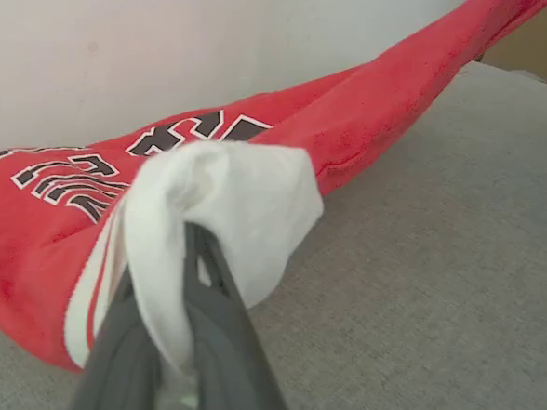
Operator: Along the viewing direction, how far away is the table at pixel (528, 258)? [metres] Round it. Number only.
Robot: 0.27
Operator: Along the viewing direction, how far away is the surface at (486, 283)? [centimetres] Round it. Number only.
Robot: 25
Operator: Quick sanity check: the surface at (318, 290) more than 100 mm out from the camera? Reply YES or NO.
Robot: YES
